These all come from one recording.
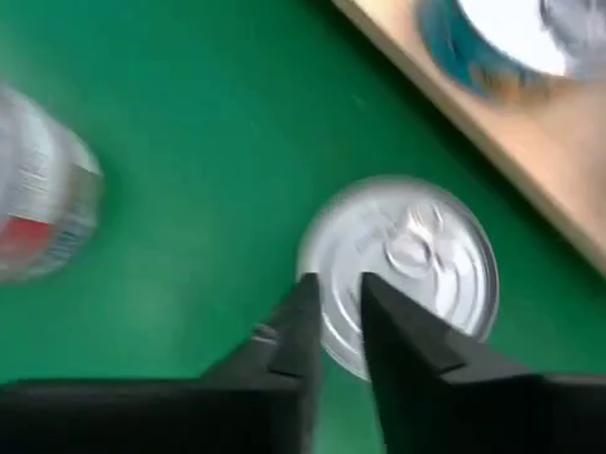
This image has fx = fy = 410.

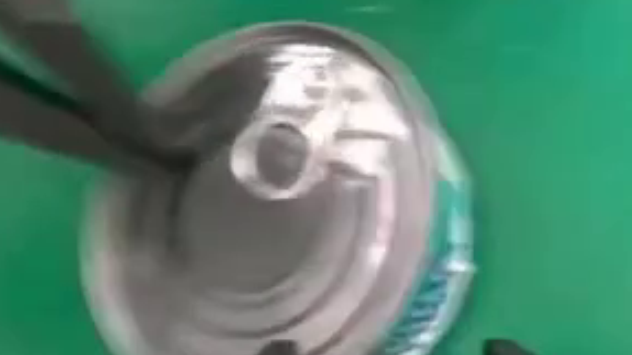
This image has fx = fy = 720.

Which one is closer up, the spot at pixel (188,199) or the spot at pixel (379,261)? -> Going with the spot at pixel (379,261).
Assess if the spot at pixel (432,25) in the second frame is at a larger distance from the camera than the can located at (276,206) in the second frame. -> Yep
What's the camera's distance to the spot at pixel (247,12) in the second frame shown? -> I'd say 21.5 cm.
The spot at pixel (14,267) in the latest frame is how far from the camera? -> Approximately 21.7 cm.
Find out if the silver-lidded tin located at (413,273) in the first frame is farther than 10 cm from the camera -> Yep
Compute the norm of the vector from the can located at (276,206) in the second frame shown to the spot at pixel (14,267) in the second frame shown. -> Somewhere around 10.3 cm.
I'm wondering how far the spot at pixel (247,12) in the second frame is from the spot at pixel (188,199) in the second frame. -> Around 7.0 cm.
